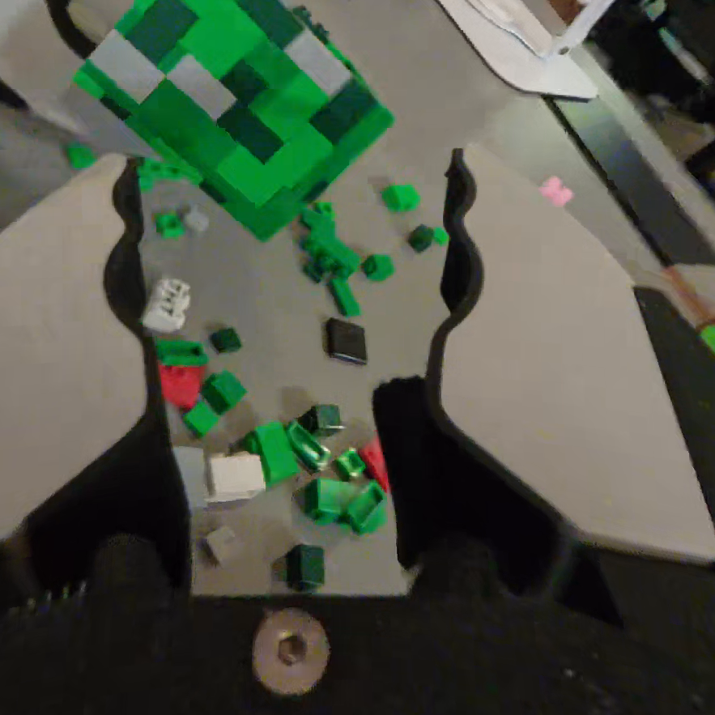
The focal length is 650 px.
Looking at the spot at pixel (x=221, y=26) and the spot at pixel (x=311, y=384), the one further back is the spot at pixel (x=311, y=384).
Looking at the spot at pixel (x=412, y=708) and the spot at pixel (x=100, y=24), the one further back is the spot at pixel (x=100, y=24).
Looking at the spot at pixel (x=339, y=261) and the spot at pixel (x=658, y=676), the one further back is the spot at pixel (x=339, y=261).
The camera sees the spot at pixel (x=116, y=497) at a depth of 7.3 centimeters.
